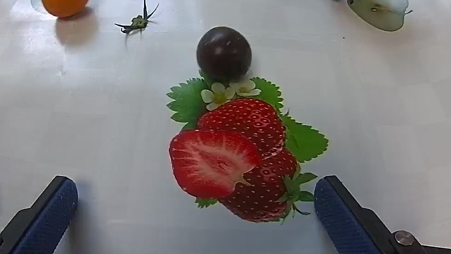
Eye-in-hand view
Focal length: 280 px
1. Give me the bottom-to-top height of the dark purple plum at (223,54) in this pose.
2.2 cm.
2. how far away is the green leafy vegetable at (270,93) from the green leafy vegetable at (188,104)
4.3 cm.
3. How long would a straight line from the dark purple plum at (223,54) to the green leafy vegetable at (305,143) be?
5.8 cm.
